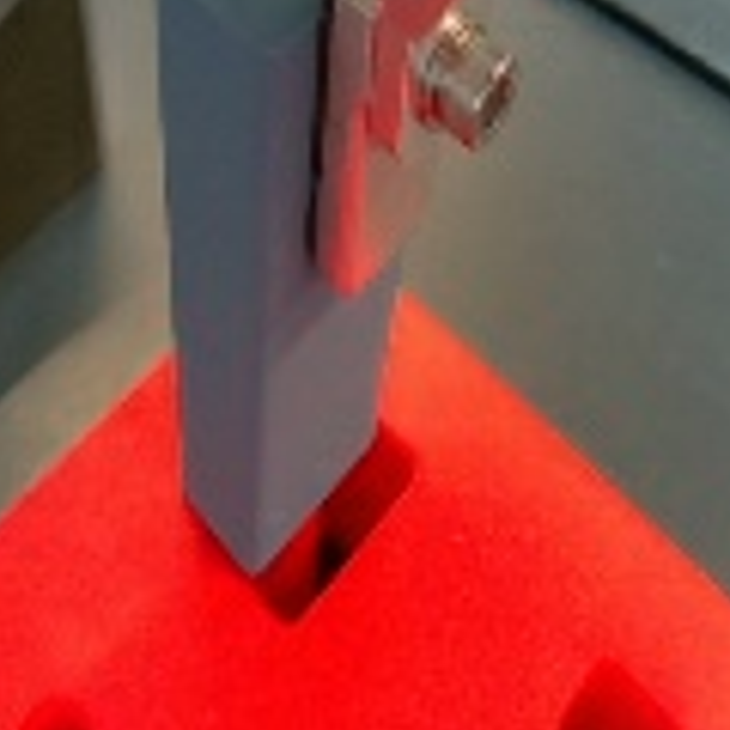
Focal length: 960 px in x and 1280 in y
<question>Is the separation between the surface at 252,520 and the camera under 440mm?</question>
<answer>yes</answer>
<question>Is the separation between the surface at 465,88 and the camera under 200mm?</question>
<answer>yes</answer>
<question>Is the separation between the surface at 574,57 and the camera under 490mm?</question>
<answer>yes</answer>
